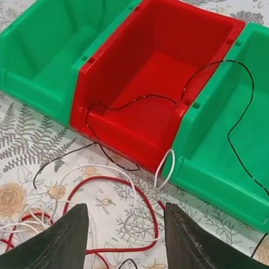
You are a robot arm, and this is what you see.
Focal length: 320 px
How far in front of the tool tip does the red bin @ (185, 43) sit along the approach axis, ignoring sideways offset, in mm? Digits only.
291
How much lateral travel brings the tool tip in line with the red bin @ (185, 43), in mm? Digits only. Positive means left.
-70
